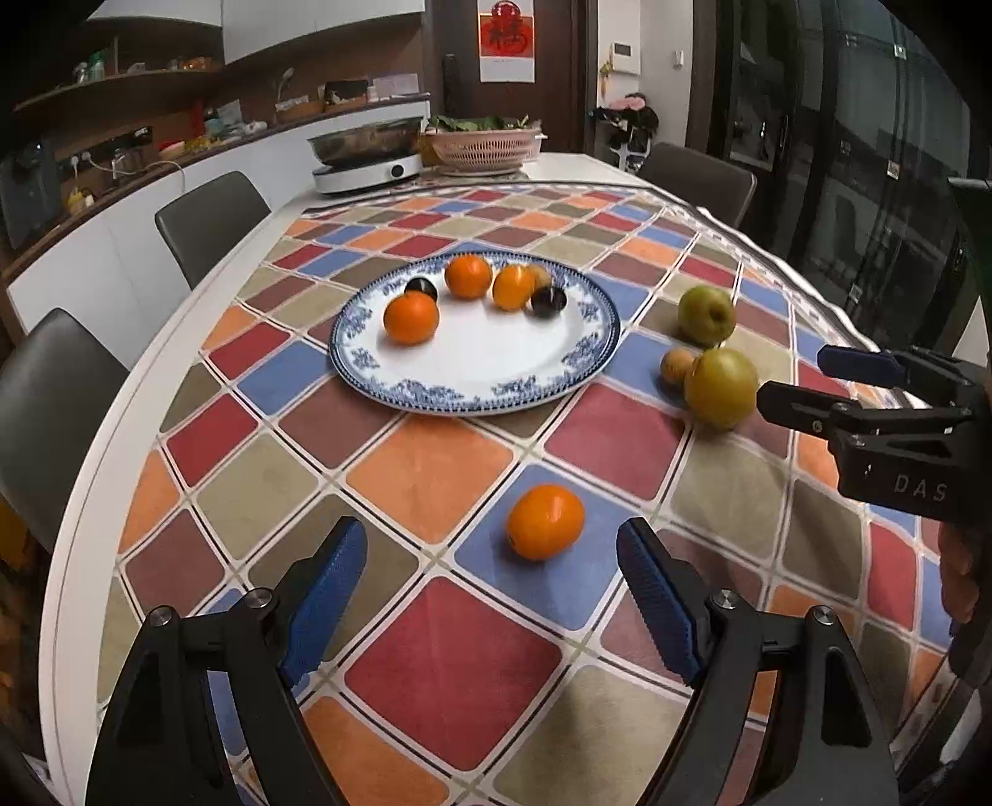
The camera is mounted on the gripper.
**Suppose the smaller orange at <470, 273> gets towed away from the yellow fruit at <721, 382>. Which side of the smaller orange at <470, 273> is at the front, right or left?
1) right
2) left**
2

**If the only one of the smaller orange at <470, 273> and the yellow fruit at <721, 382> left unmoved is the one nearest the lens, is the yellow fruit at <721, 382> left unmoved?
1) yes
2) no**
1

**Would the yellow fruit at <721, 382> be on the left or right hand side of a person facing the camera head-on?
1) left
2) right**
1

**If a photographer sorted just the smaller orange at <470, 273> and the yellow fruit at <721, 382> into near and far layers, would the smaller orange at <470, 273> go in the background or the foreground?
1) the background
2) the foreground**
1

